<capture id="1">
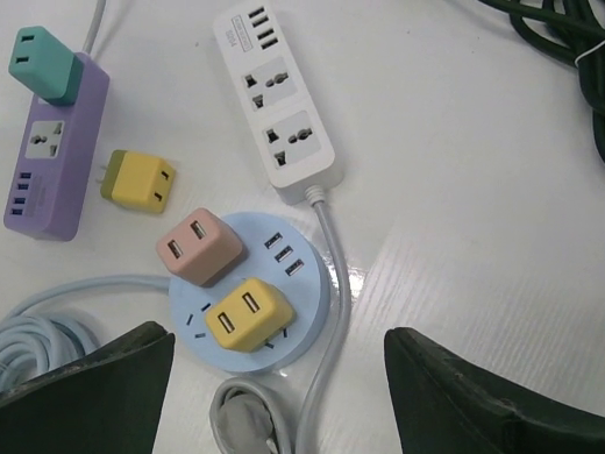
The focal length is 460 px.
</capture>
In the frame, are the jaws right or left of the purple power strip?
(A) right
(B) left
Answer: A
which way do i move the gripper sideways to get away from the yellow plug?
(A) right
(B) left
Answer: A
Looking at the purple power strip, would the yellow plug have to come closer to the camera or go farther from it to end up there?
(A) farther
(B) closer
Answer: A
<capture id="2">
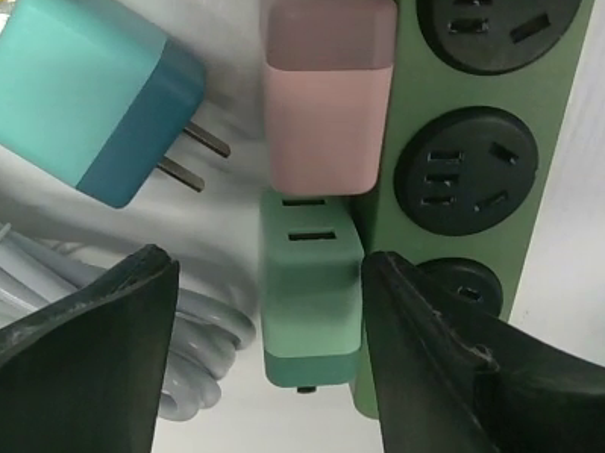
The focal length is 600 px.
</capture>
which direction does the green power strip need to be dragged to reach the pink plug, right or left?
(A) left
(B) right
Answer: A
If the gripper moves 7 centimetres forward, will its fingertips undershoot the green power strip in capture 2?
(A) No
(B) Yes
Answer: A
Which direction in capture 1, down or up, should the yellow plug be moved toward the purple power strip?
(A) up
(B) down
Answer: A
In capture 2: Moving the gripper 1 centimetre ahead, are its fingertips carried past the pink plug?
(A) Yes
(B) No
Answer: B
